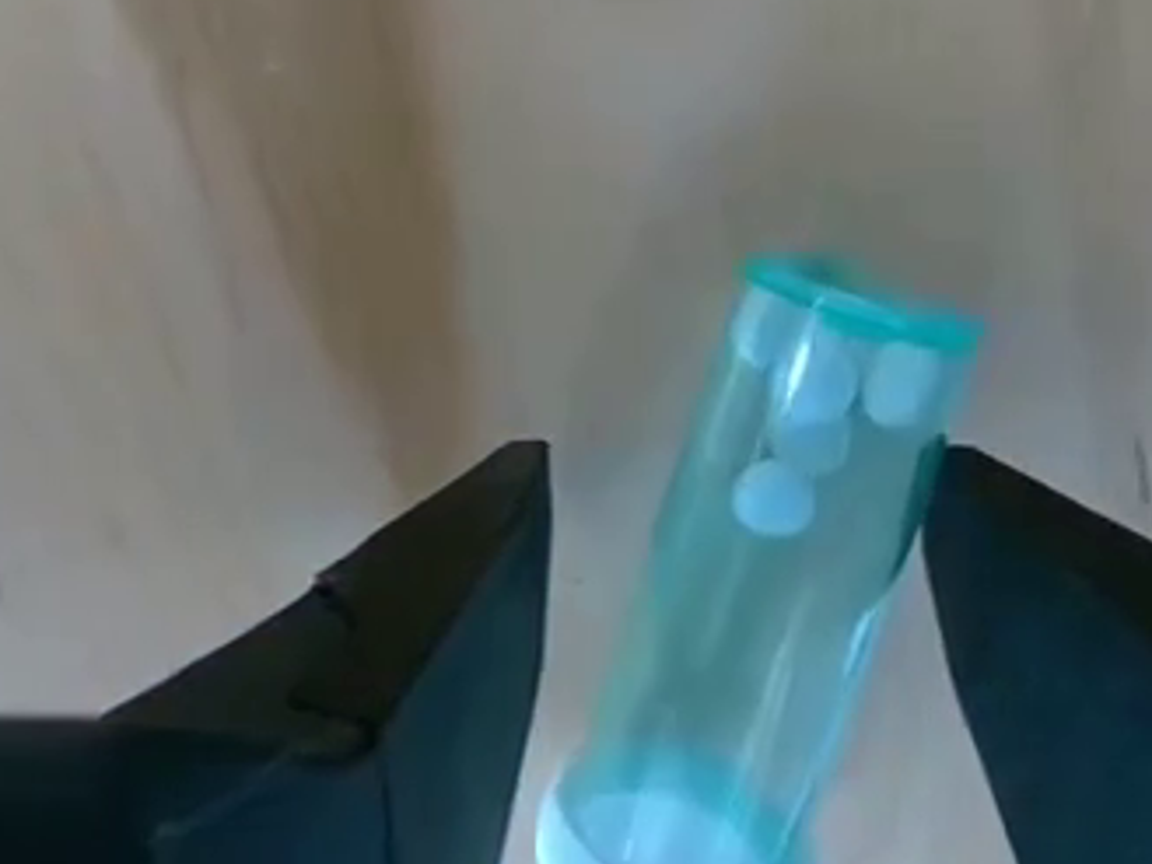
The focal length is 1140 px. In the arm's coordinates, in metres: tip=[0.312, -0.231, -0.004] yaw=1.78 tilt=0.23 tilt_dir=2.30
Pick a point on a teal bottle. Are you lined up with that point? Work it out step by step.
Teal bottle: pixel (772, 592)
Where the gripper would land: (759, 500)
Error right in the image ~ -0.002 m
Error up in the image ~ -0.004 m
Image right, in the arm's axes = (cos(yaw), sin(yaw)) = (cos(1.78), sin(1.78)) = (-0.208, 0.978)
Image up, in the arm's axes = (-sin(yaw), cos(yaw)) = (-0.978, -0.208)
Move = error right * image right + error up * image up = -0.002 * (-0.208, 0.978) + (-0.004) * (-0.978, -0.208) = (0.004, -0.001) m
Goal = tip + move = (0.312, -0.231) + (0.004, -0.001) = (0.316, -0.232) m
Distance to move = sqrt(0.004**2 + (-0.001)**2) = 0.004 m
Lined up (within 0.02 m)? 0.004 < 0.02, so yes
